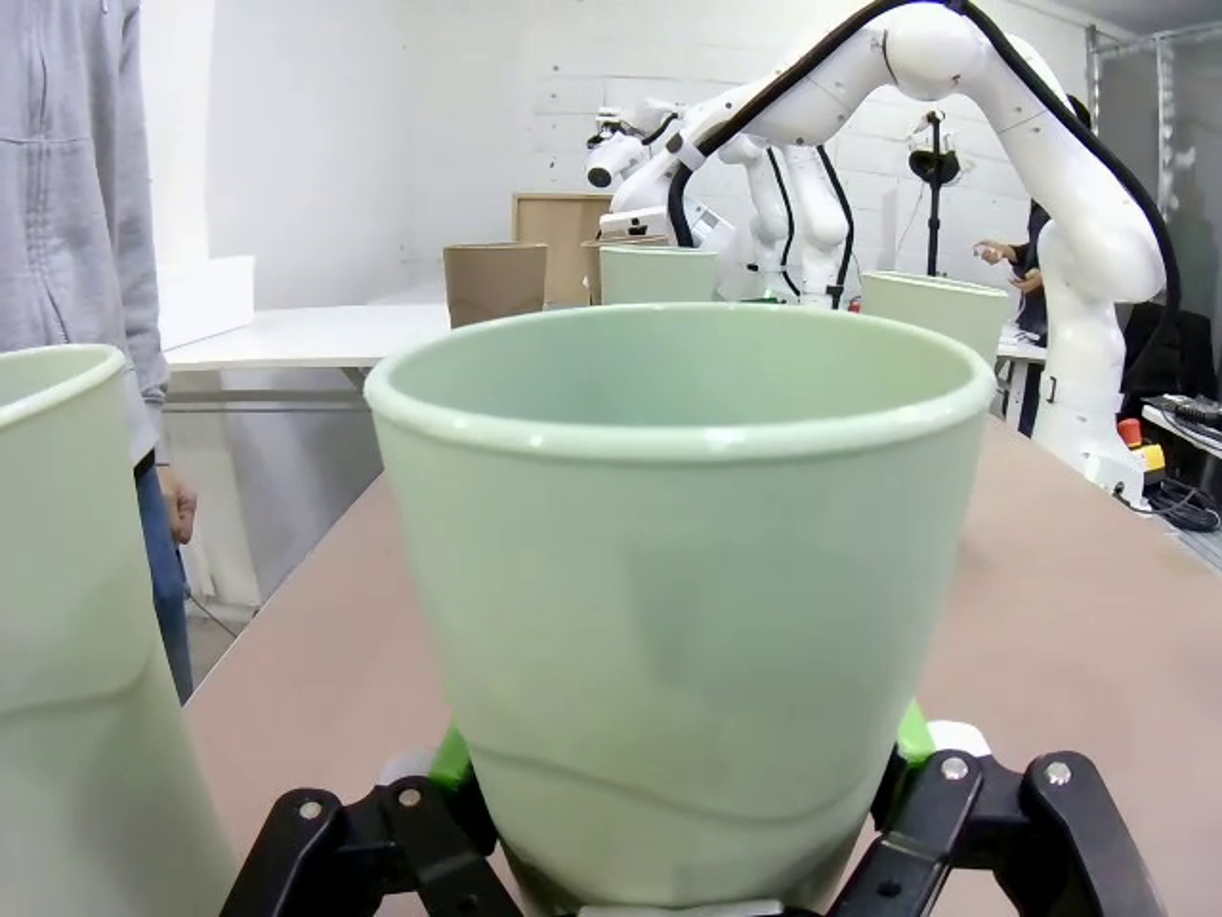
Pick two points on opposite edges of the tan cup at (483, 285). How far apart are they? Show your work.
Physical size ≈ 8.0 cm
Opposite edges: (447, 287), (544, 282)
Size in pixels = sqrt((544 - 447)^2 + (287 - 282)^2) = 97 px
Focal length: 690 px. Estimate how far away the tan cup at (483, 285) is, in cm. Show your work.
Distance from the camera = focal length * physical size / size in pixels = 690 * 8.0 / 97 = 56.9 cm
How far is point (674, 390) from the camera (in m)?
0.122
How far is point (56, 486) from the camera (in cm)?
8.0
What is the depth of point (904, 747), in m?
0.102
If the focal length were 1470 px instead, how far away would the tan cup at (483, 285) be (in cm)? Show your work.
Distance from the camera = focal length * physical size / size in pixels = 1470 * 8.0 / 97 = 121.2 cm
